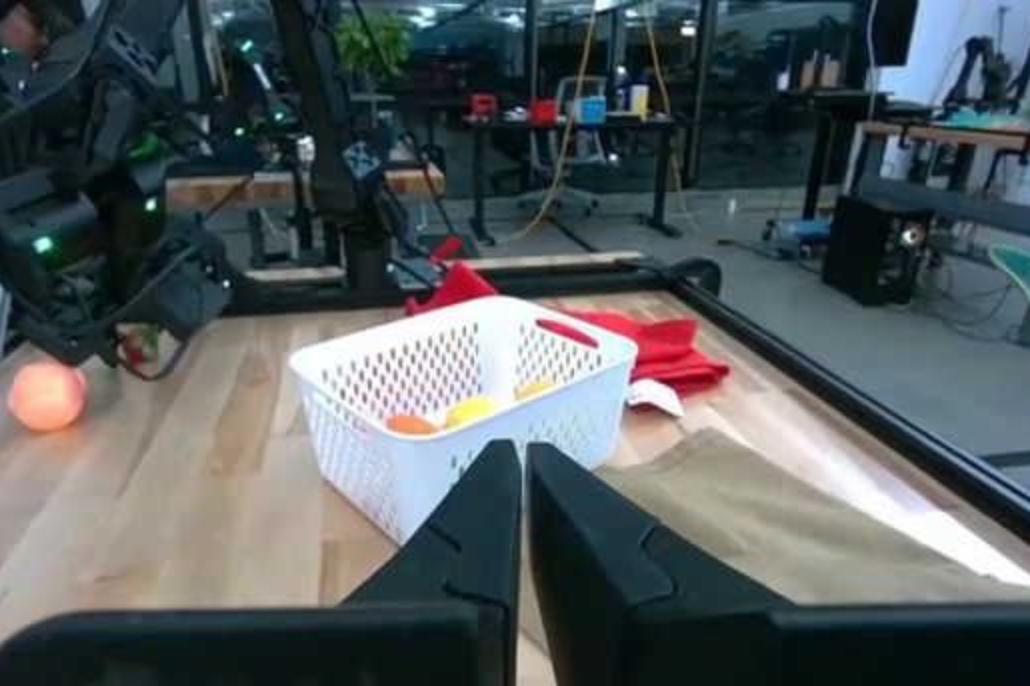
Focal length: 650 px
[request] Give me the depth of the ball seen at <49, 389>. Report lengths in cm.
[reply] approximately 49.1 centimetres
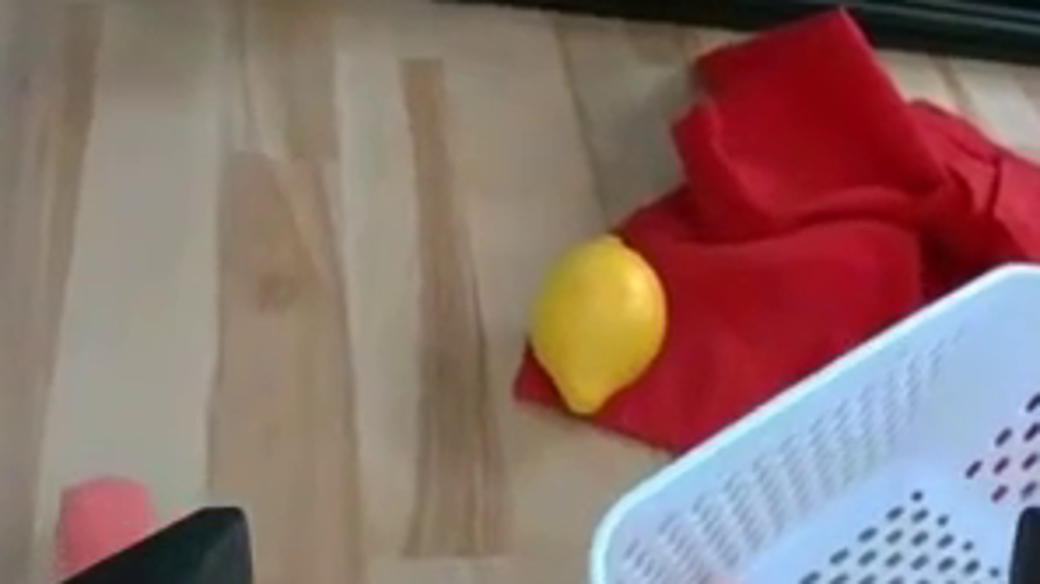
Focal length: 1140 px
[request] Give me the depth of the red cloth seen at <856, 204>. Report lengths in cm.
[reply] approximately 41.4 centimetres
